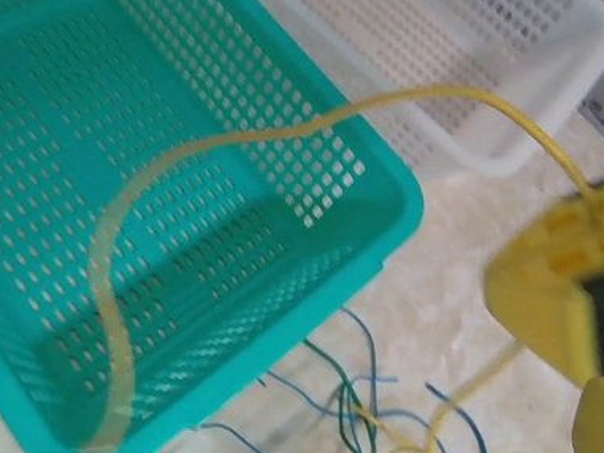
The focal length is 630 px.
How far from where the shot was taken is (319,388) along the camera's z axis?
42.8 centimetres

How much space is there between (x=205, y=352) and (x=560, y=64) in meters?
0.40

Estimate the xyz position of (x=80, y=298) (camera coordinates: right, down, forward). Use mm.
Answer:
(-142, 46, 394)

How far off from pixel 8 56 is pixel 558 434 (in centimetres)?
49.2

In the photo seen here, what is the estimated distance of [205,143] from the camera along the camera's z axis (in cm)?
46.5

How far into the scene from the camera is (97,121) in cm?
44.8

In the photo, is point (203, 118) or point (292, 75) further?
point (203, 118)

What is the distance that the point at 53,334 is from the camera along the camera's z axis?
378 mm

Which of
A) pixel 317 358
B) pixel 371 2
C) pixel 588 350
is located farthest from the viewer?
pixel 371 2

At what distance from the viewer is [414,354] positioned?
0.46 metres

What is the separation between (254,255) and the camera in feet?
1.47

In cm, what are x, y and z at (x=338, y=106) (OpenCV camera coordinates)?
(2.3, -7.7, 39.7)

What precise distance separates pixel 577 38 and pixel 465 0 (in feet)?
0.37

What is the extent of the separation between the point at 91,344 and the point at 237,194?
0.490 feet

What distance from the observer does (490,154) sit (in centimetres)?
44.8

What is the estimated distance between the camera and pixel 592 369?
0.17 meters

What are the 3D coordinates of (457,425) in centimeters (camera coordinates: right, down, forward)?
(10.7, 13.7, 45.2)

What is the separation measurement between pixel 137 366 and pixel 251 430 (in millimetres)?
82

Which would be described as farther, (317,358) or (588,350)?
(317,358)

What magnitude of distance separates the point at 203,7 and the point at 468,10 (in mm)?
295

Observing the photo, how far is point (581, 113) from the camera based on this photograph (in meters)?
0.70

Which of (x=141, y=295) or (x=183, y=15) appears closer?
(x=141, y=295)

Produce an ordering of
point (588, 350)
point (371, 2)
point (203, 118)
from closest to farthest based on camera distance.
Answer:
1. point (588, 350)
2. point (203, 118)
3. point (371, 2)
